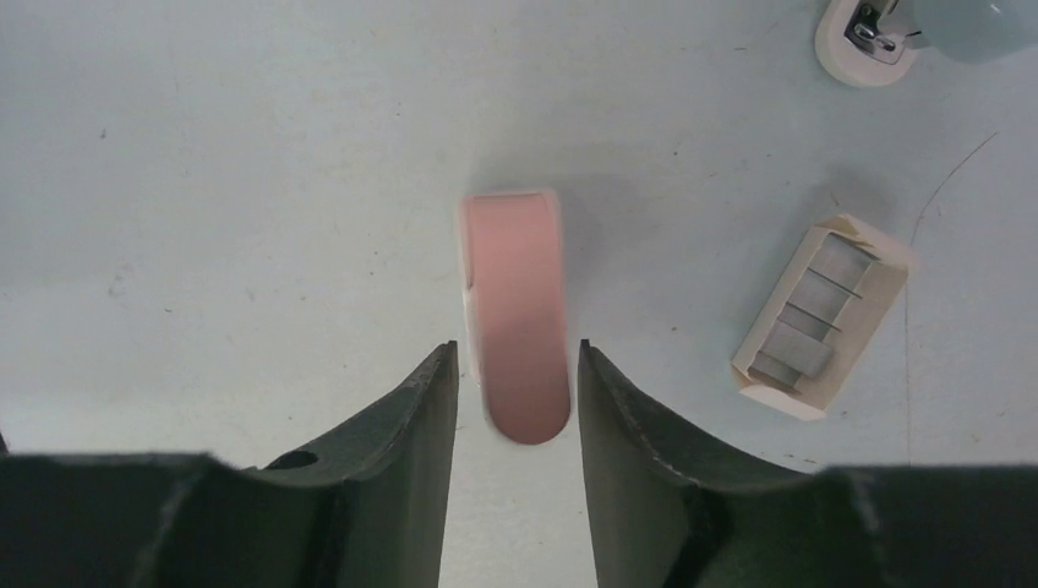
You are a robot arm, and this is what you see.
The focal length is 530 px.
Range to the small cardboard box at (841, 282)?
About 17.5 centimeters.
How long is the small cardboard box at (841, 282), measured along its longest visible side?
About 6.5 centimeters.
